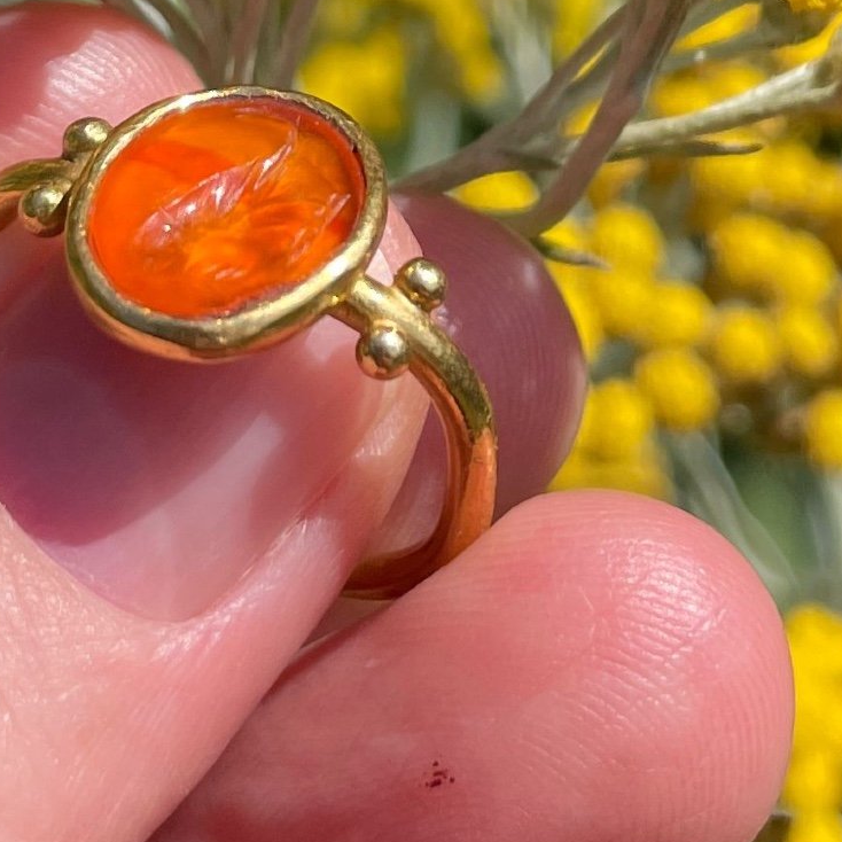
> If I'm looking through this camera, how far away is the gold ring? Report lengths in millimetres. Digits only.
77
